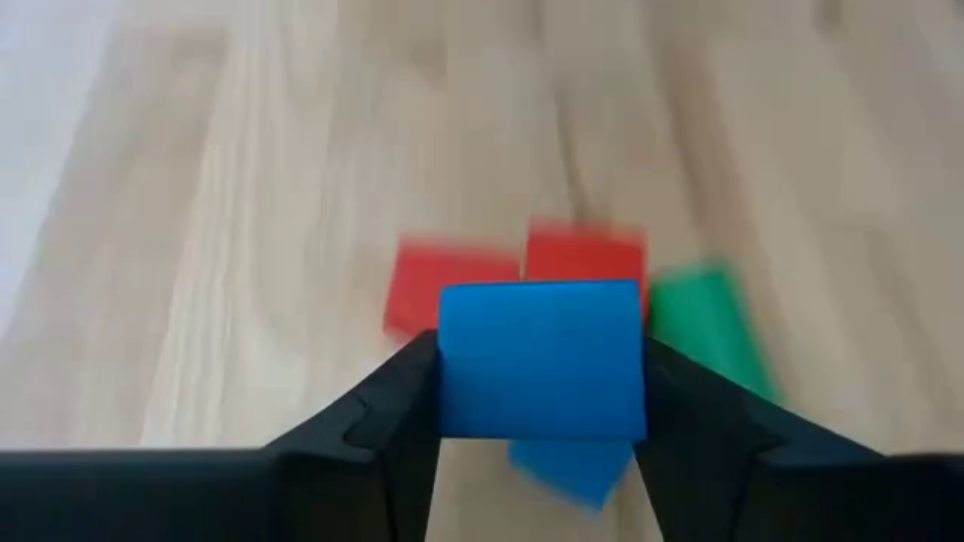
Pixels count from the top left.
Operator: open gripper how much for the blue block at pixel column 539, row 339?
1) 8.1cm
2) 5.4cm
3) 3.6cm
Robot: 3
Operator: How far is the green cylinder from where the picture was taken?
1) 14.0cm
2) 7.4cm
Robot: 1
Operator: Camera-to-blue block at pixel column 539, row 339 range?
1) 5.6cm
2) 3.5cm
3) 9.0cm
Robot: 3
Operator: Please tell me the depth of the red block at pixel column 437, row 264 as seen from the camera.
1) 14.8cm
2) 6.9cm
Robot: 1
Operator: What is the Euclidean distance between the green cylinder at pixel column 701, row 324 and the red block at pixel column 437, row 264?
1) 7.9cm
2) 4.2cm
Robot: 1
